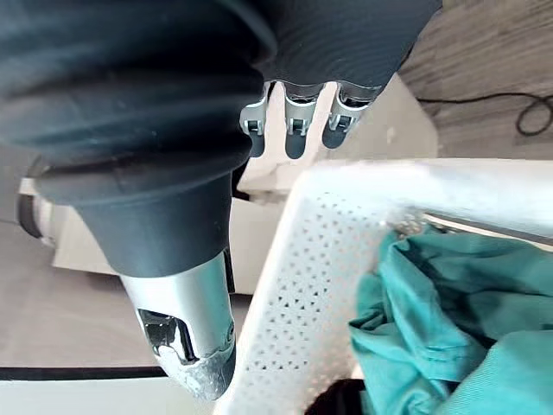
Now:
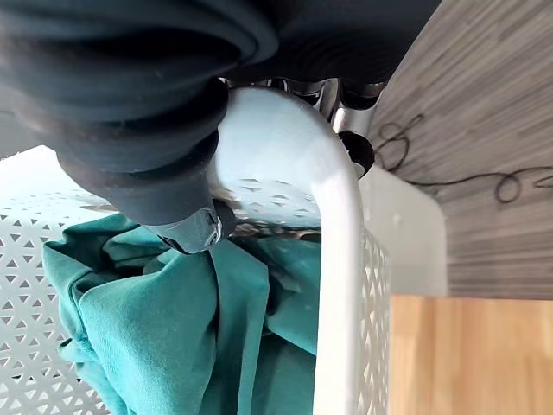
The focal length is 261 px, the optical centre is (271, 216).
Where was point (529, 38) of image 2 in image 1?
out of view
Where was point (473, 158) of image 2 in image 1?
[499, 71]
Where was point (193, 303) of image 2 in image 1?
out of view
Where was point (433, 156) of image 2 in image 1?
[444, 62]
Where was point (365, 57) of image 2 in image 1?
on the gripper
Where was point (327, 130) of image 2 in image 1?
moved
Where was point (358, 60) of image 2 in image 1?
on the gripper
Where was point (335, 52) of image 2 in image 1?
on the gripper
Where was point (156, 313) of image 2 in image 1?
out of view
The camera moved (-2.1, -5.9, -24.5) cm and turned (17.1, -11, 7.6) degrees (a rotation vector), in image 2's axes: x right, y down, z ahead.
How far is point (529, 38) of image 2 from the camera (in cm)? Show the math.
In image 1: out of view, so can't triangulate
Depth by eye ≈ 72.4 cm
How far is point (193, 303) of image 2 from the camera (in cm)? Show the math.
In image 1: out of view, so can't triangulate
Depth by eye ≈ 11.5 cm
